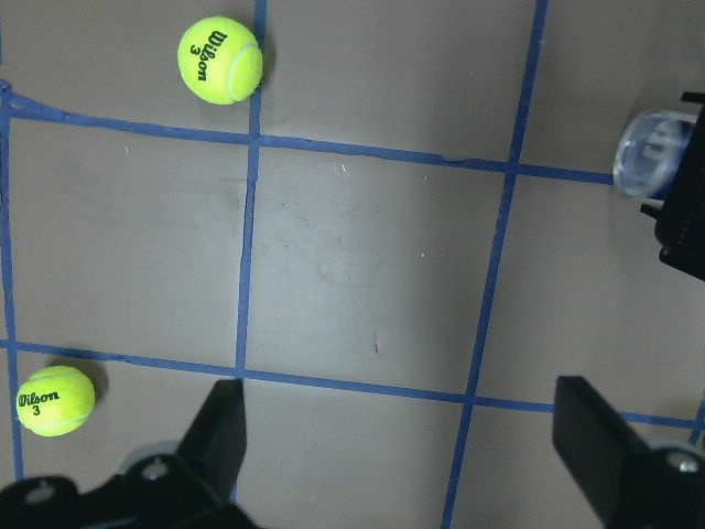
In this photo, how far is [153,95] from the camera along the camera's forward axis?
0.47m

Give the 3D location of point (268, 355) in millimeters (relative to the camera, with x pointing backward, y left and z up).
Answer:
(-532, 96, -96)

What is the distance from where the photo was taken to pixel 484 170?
1.567ft

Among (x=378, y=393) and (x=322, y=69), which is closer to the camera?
(x=322, y=69)

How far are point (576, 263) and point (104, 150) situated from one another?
0.46 m

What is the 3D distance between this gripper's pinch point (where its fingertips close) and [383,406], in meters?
0.40

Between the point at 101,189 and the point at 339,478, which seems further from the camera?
the point at 339,478

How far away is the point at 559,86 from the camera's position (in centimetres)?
45.7

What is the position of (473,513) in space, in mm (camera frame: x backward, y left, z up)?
(-572, -124, -278)

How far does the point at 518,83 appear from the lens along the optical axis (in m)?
0.46

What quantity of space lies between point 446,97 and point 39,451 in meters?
0.57

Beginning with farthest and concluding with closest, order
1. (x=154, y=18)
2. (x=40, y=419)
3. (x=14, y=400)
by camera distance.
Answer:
(x=14, y=400), (x=40, y=419), (x=154, y=18)

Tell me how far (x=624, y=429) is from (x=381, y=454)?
1.562ft

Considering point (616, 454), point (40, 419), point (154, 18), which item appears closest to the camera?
point (616, 454)

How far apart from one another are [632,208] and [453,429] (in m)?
0.28

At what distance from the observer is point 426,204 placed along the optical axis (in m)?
0.49

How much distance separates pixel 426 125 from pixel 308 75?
115 millimetres

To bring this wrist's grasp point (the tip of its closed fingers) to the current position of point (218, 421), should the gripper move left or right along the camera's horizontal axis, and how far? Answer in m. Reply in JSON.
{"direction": "left", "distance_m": 0.045}

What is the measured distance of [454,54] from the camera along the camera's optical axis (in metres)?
0.45

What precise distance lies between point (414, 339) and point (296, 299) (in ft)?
0.41

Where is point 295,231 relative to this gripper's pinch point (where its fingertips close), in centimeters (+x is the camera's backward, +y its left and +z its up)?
(-33.9, 7.5, 6.8)

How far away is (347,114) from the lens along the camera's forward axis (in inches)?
18.46

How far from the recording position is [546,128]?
0.47 m

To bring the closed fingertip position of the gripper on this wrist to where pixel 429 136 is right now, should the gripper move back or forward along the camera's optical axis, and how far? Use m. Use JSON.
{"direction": "forward", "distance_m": 0.312}

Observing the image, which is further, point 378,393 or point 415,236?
point 378,393

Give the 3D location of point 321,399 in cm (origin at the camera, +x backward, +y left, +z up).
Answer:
(-54.2, 4.3, -14.4)

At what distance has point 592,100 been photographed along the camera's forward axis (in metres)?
0.46
